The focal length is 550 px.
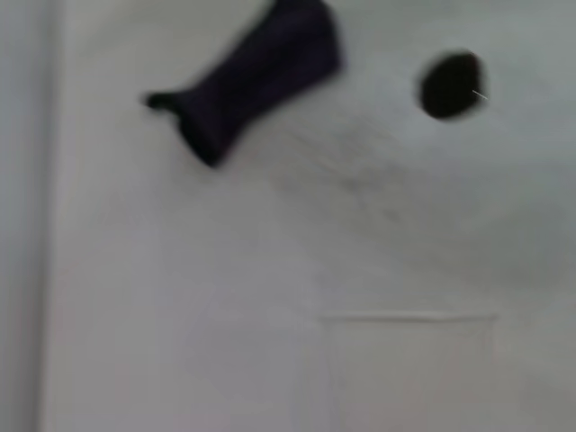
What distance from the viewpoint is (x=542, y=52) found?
256 millimetres

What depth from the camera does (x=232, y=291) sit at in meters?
0.299

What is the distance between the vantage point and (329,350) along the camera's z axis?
0.255 meters

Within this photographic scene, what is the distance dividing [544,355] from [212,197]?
0.200 metres

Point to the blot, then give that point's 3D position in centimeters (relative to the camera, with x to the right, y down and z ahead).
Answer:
(451, 85), at (8.4, -6.6, 27.6)

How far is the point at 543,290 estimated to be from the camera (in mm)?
217

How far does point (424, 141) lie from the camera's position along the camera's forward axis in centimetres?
27.1

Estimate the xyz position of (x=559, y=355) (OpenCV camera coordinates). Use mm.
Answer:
(103, 51, 206)

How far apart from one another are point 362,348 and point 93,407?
17.1cm

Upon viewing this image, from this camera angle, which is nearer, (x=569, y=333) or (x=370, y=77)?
(x=569, y=333)

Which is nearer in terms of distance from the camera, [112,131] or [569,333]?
[569,333]

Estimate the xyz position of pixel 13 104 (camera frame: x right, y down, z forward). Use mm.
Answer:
(-224, -95, 463)

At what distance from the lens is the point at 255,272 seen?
29.6cm

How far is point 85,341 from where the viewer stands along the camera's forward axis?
34.7cm

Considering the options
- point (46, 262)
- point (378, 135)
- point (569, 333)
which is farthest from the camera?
point (46, 262)

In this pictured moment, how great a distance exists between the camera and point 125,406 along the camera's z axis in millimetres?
308

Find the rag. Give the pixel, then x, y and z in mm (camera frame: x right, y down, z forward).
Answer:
[252, 76], at (-18, -86, 332)

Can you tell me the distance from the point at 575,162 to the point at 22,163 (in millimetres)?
393

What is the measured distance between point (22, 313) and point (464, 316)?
11.88 inches
